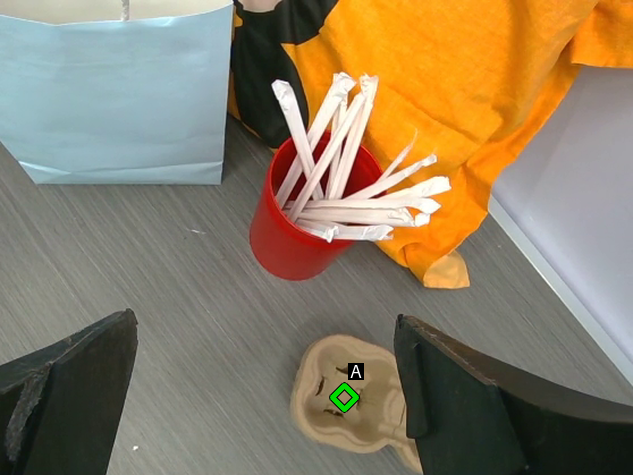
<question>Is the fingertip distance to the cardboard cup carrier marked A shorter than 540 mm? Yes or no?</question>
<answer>Yes</answer>
